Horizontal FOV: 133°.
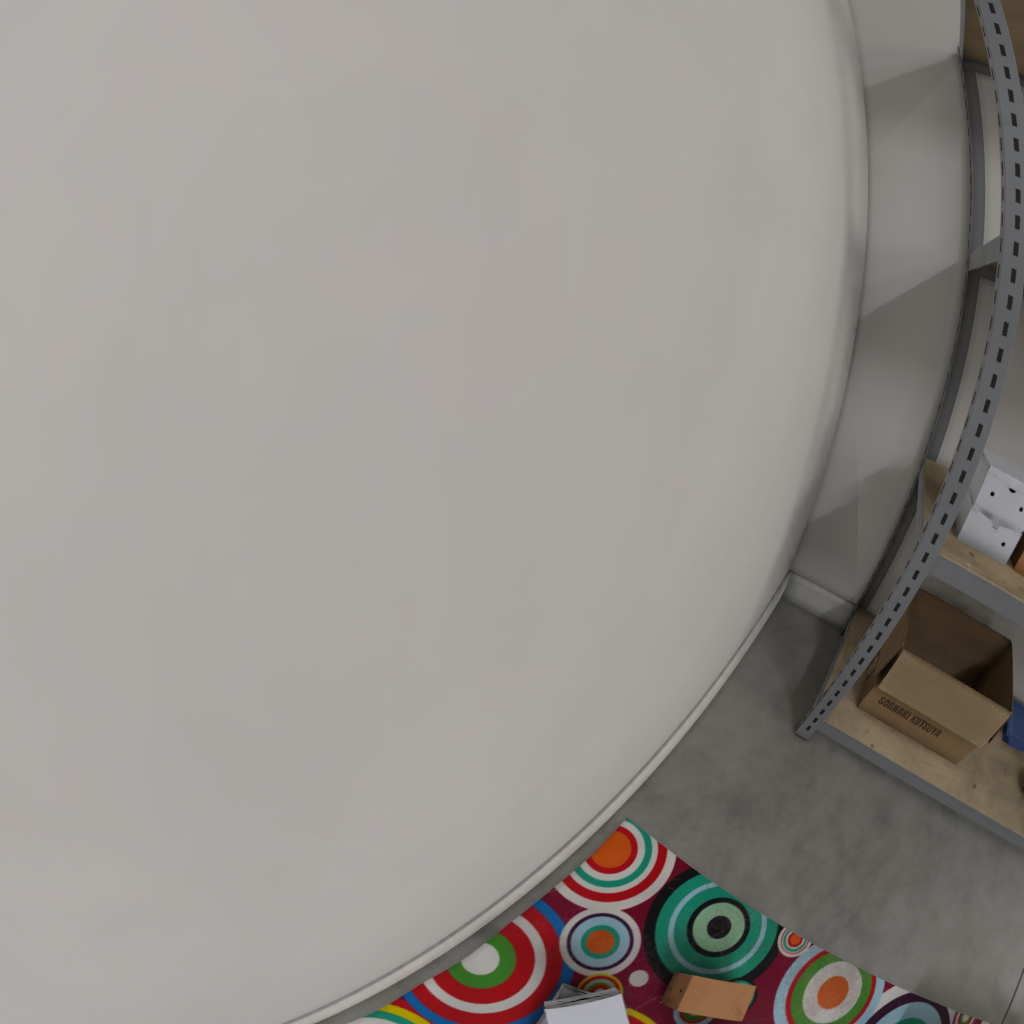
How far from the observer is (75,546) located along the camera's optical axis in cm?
6.7

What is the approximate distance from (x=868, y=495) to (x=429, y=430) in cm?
121.9

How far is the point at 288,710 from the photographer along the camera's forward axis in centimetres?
13.0

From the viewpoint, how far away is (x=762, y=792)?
2.390ft

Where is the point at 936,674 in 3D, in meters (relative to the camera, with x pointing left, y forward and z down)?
(-0.877, 0.561, 0.336)

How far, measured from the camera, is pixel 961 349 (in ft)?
1.81

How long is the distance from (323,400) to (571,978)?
37.40 inches

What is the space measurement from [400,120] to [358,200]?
0.087ft

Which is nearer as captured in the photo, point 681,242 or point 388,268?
point 388,268

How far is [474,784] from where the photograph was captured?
25.4 cm

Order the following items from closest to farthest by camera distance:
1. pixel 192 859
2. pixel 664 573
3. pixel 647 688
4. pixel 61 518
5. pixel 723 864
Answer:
pixel 61 518 < pixel 192 859 < pixel 664 573 < pixel 647 688 < pixel 723 864

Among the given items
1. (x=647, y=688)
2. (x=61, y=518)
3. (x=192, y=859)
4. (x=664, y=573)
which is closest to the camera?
(x=61, y=518)

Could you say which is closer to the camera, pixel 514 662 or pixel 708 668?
pixel 514 662

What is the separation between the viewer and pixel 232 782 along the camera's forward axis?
121mm

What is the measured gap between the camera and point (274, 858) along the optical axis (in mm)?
151

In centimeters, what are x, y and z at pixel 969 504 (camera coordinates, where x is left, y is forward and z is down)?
(-78.8, 46.4, -1.3)

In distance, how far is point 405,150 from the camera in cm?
8.4

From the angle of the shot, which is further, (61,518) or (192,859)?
(192,859)

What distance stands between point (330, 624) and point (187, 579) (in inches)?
1.97

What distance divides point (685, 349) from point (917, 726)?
1097mm

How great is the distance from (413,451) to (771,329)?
33.0 centimetres

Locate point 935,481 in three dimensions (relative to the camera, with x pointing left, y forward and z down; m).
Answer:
(-0.909, 0.633, -0.065)

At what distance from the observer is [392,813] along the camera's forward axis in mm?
203
